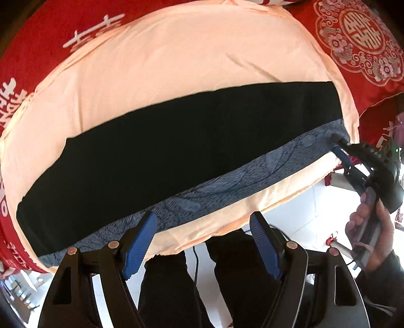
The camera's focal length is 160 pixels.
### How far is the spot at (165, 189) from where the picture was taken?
23.6 centimeters.

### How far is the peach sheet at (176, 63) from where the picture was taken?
23.7 centimeters.

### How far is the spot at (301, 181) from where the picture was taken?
28.3 centimeters.

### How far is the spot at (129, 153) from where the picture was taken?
22.7 centimeters.

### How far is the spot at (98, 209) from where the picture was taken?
22.5 centimeters.

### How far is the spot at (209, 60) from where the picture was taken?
24.3 centimeters.

